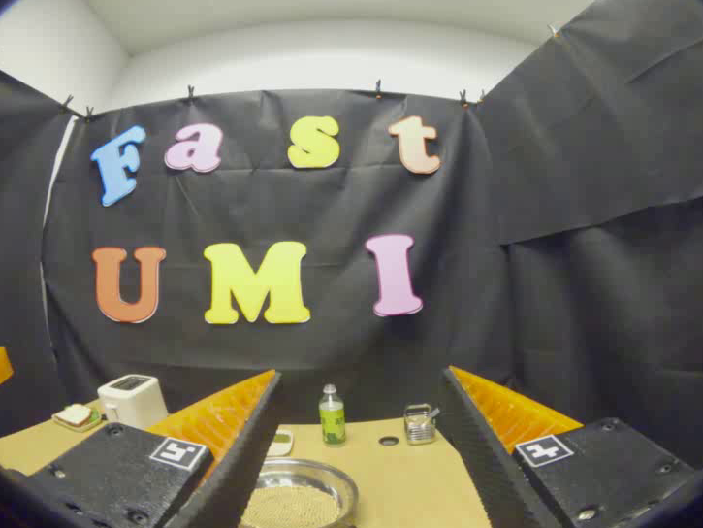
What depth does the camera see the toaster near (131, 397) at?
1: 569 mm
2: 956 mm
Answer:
1
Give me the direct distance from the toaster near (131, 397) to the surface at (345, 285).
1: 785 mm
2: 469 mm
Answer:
1
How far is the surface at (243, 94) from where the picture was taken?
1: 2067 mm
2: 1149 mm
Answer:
2
